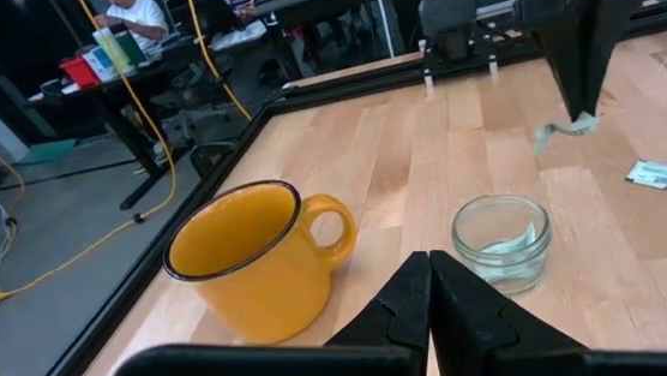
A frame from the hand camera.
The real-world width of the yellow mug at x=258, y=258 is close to 13cm.
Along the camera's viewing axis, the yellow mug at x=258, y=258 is 27cm out.
